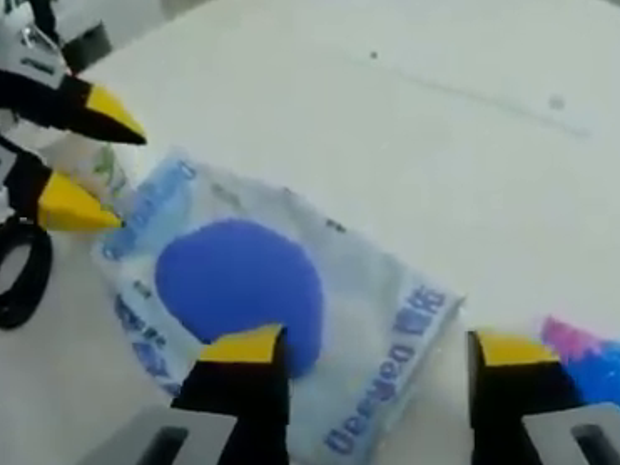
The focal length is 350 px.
What's the z-distance of the white table at (535,51) from the camera? A rough figure will do.
=> 31 cm
From this vantage point, how far off is point (435,148)? A rough figure will do.
=> 24 cm
How far is point (249,131) from where the picture was taken? A rough figure will do.
=> 29 cm
Any idea how far the white table at (535,51) is from point (340,141)? A rough figure will do.
=> 28 cm
How far into the scene is point (614,273), counting from the camera? A rough figure will do.
=> 15 cm
Give me the depth of point (340,141). A rough figure will do.
=> 26 cm
How far back from the lens is point (555,126)? A rough figure will do.
=> 23 cm
